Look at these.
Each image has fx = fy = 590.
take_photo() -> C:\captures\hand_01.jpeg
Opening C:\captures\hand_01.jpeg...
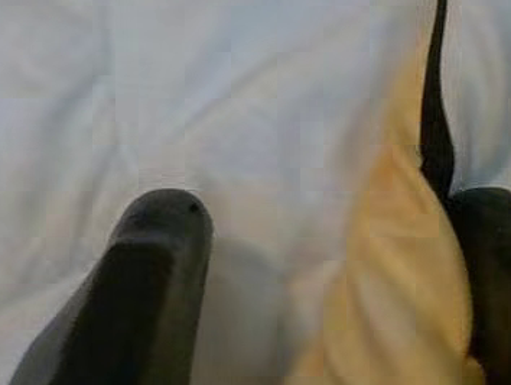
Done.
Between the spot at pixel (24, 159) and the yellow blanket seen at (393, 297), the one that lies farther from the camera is the spot at pixel (24, 159).
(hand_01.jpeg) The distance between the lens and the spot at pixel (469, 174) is 10.7 cm.
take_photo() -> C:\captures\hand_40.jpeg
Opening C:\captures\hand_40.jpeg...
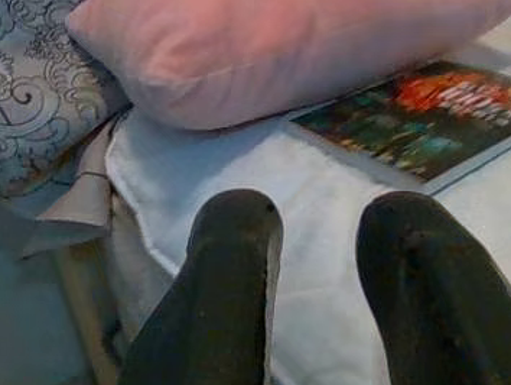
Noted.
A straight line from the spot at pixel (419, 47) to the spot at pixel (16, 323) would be 67.1 cm long.
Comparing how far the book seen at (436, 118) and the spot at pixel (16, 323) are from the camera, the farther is the spot at pixel (16, 323).
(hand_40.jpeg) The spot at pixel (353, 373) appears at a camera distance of 30.7 cm.
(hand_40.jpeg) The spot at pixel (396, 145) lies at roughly 42.3 cm from the camera.
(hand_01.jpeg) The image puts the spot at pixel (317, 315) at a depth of 10.3 cm.
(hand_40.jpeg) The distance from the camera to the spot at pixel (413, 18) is 49.0 cm.
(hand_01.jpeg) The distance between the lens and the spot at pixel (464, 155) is 10.7 cm.
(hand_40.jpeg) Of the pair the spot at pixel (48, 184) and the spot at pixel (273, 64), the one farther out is the spot at pixel (48, 184).
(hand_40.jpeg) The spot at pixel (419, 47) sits 51.4 cm from the camera.
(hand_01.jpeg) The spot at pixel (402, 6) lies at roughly 12.1 cm from the camera.
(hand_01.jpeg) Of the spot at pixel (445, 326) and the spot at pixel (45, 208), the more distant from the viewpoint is the spot at pixel (45, 208).
